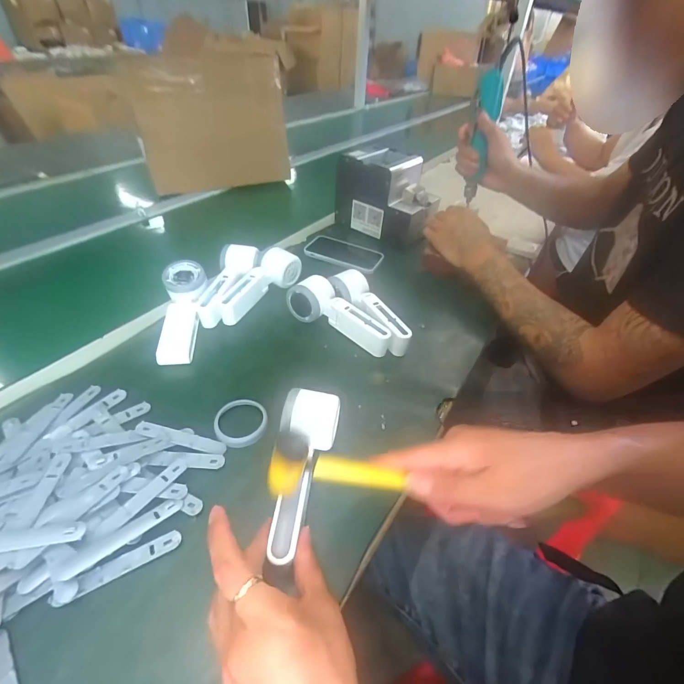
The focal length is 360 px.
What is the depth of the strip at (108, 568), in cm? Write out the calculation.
Endpoints: (48, 599), (182, 539)
Physical span ≈ 11.9 cm
Span in pixels = √((182 − 48)² + (599 − 539)²) = 147 px
Distance = focal length × physical span ÷ span in pixels = 360 × 11.9 ÷ 147 = 29.1 cm
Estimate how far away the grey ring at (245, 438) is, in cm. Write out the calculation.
Endpoints: (213, 423), (267, 423)
Physical span ≈ 6.1 cm
Span in pixels = 267 − 213 = 54 px
Distance = focal length × physical span ÷ span in pixels = 360 × 6.1 ÷ 54 = 40.7 cm
